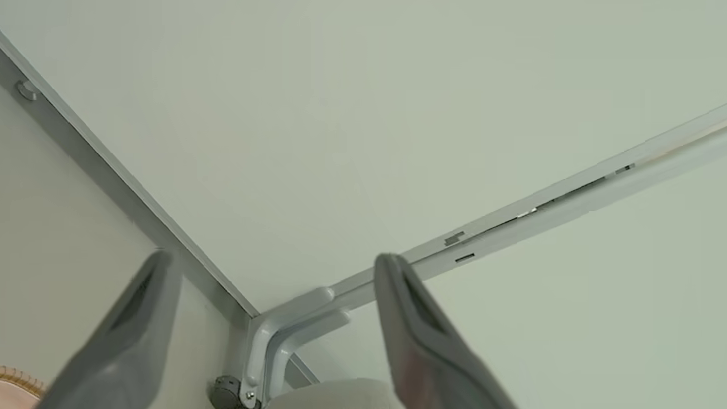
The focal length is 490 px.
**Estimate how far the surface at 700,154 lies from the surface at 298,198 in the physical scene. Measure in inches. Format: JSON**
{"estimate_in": 27}

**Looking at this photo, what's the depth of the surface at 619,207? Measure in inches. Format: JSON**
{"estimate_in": 39}

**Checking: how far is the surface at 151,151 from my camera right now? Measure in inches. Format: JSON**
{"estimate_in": 33}

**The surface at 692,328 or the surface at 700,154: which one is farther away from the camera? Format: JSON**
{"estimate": "surface at 692,328"}

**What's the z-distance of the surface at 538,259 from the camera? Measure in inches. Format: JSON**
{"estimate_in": 40}

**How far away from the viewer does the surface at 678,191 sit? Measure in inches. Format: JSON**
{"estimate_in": 38}

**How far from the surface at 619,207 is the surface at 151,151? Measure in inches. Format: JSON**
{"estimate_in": 33}

